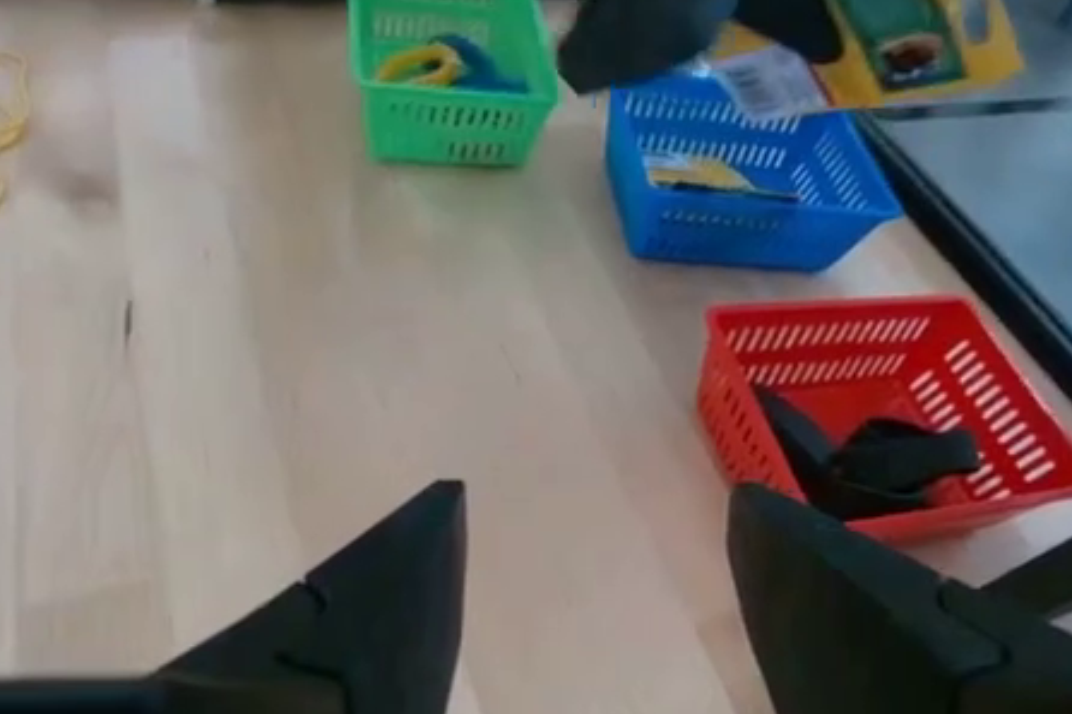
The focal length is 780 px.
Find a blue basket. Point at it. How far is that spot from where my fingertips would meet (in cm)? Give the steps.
Where the fingertips would meet: pixel (610, 514), depth ≈ 10.9 cm
Blue basket: pixel (804, 157), depth ≈ 50.4 cm
Forward = object depth - fingertip depth = 50.4 - 10.9 = 39.5 cm
Right of the fingertips ≈ 16.3 cm
Down from the fingertips ≈ -16.3 cm
Straight-line distance = sqrt(forward^2 + right^2 + down^2) = sqrt(39.5^2 + 16.3^2 + (-16.3)^2) = 45.7 cm
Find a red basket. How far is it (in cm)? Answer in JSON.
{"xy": [861, 359], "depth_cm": 40.2}
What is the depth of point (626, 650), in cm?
30.2
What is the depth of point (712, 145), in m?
0.499
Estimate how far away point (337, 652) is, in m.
0.061
